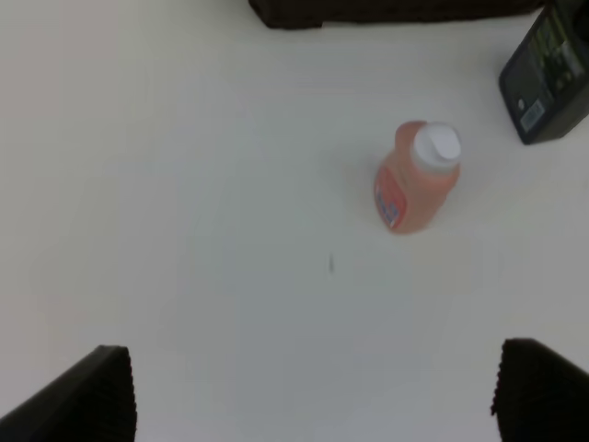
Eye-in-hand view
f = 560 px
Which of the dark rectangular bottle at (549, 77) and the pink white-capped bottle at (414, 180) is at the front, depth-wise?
pink white-capped bottle
